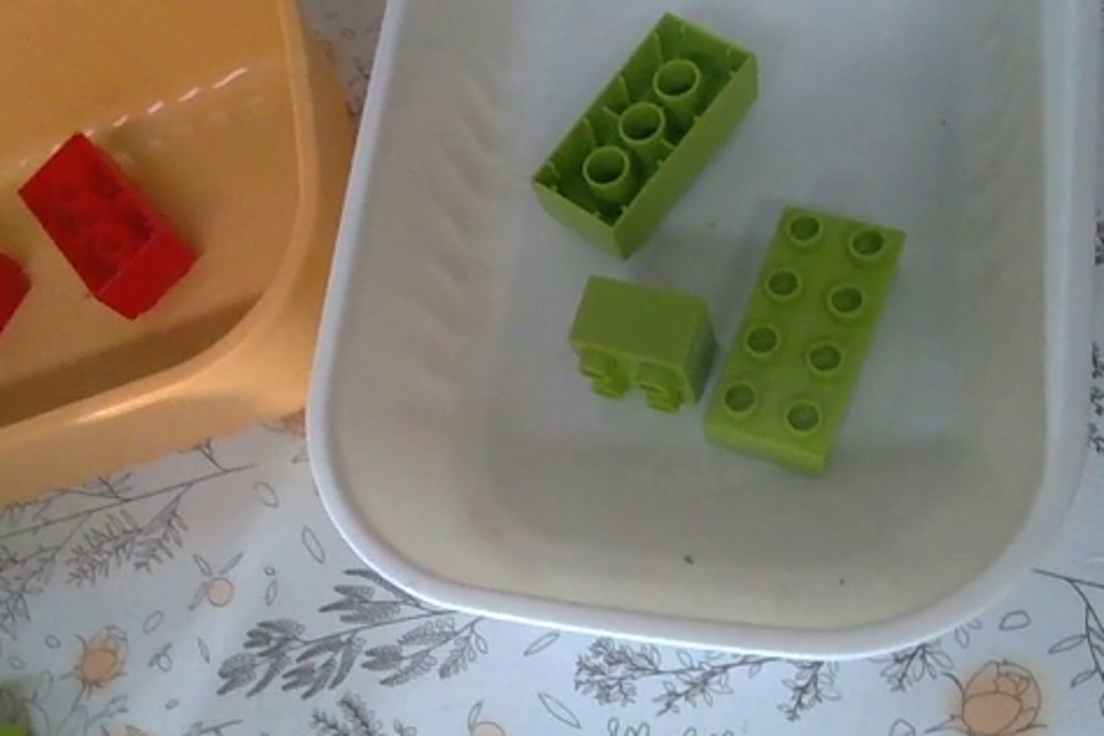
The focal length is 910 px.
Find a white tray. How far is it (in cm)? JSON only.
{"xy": [925, 45], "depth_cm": 25.8}
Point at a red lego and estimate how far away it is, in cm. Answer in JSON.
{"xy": [129, 255], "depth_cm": 30.1}
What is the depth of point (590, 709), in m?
0.245
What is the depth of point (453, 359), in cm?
27.0
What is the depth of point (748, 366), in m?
0.232
